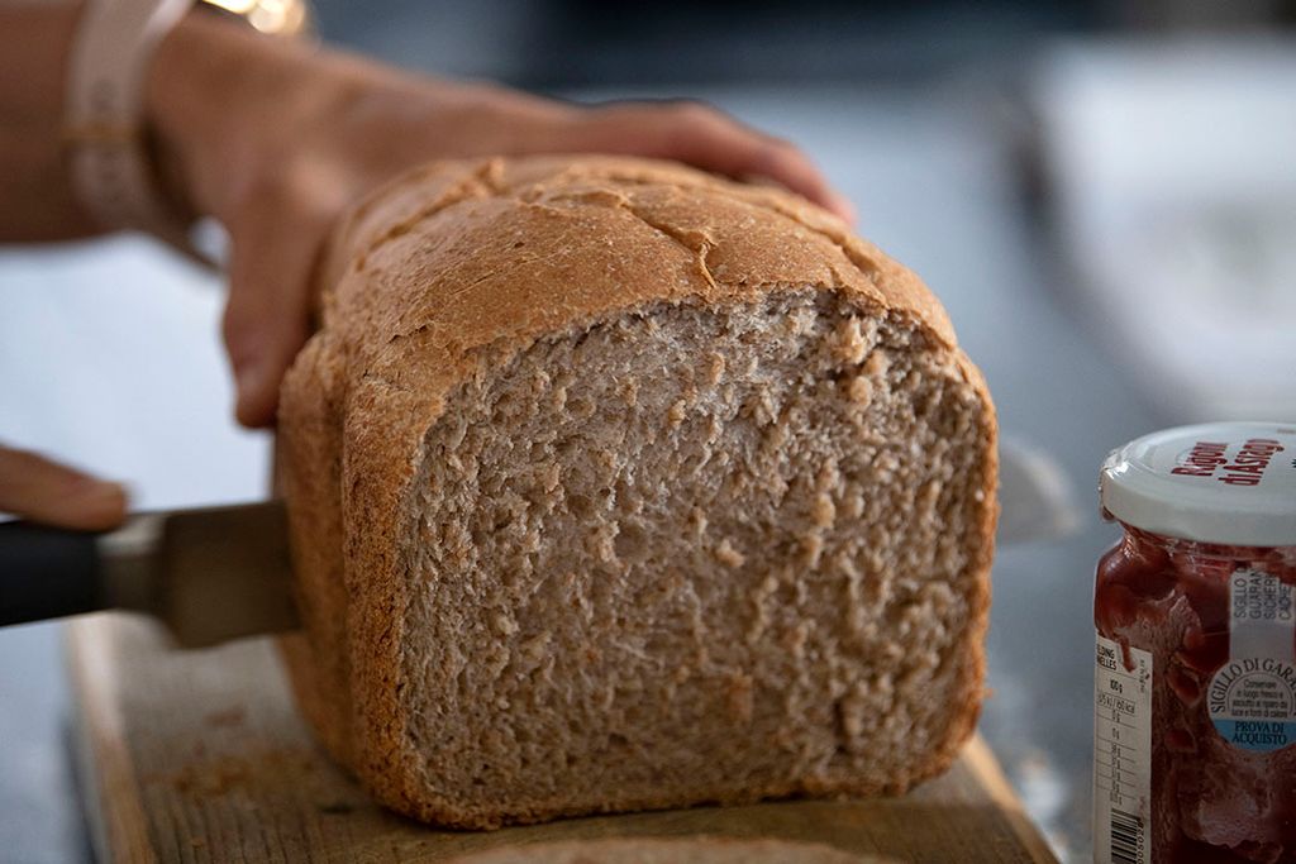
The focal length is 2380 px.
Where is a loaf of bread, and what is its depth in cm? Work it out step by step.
Location: (632, 499)
Endpoints: (284, 406), (984, 597)
Span in the image = √((984 − 284)² + (597 − 406)²) = 726 px
Physical span ≈ 14.5 cm
Distance from the camera = focal length × physical span ÷ span in the image = 2380 × 14.5 ÷ 726 = 47.5 cm
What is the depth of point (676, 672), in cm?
48.5
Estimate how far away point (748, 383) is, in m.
0.467
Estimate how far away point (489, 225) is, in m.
0.475
